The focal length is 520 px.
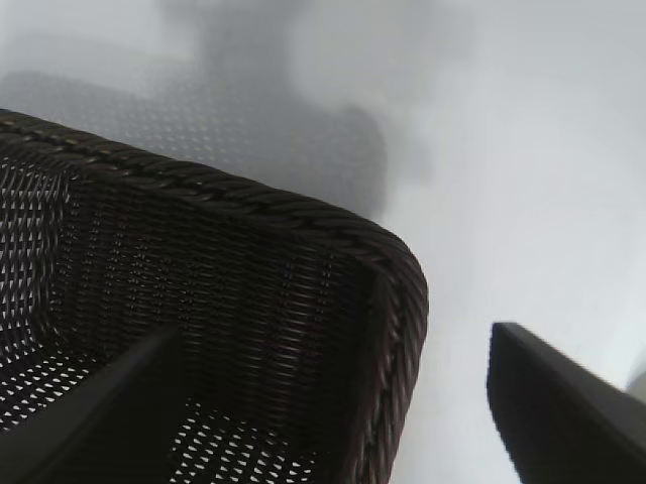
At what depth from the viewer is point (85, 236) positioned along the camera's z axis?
1.126 feet

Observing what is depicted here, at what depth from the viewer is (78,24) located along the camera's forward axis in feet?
1.144

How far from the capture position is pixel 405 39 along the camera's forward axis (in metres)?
0.315

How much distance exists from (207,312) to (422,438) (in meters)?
0.153

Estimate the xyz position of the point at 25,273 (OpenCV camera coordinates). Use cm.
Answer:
(-19.9, 2.8, 34.6)

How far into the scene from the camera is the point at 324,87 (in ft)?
1.065

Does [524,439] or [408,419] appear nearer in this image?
[524,439]

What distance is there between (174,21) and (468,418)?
309mm

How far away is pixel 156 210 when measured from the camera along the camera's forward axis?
333 mm

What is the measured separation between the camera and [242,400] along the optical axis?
326 millimetres

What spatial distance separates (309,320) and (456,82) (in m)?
0.168

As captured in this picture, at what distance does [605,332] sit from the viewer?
290 millimetres

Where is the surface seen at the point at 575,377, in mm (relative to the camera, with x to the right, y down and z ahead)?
(44, 26, 93)

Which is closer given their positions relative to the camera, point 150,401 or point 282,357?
point 150,401

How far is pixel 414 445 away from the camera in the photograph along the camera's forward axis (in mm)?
313

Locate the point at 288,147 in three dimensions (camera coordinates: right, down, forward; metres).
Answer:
(-0.024, -0.053, 0.329)

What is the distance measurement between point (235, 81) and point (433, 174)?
140 mm

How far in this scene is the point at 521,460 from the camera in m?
0.105

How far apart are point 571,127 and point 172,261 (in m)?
0.253

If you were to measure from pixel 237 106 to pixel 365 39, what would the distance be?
0.091m

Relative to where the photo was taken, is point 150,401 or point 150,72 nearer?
point 150,401
